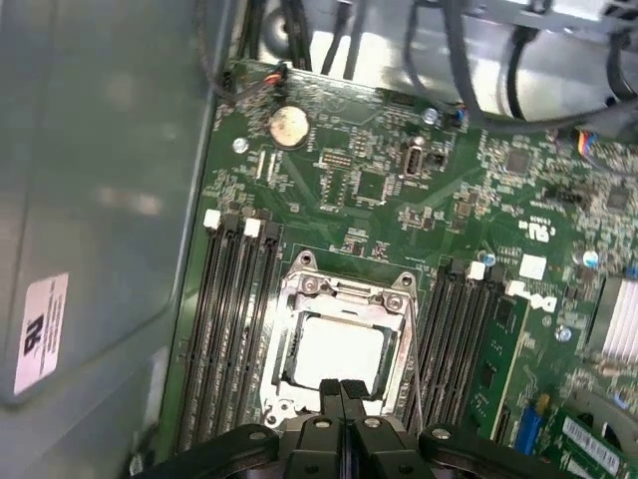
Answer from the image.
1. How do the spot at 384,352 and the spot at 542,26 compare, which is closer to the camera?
The spot at 542,26.
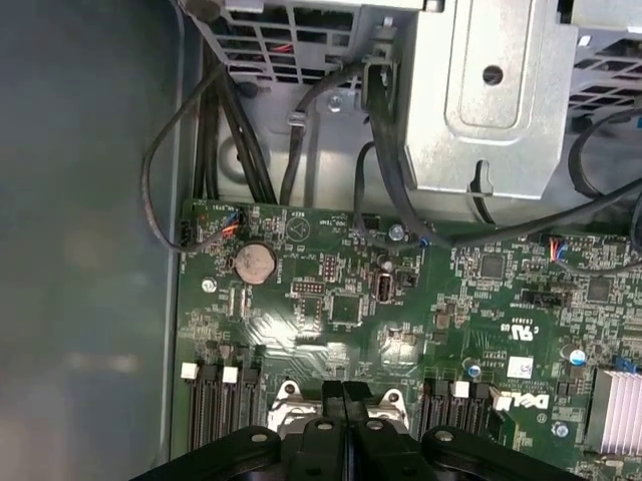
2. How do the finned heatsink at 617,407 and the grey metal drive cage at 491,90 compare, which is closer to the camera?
The grey metal drive cage.
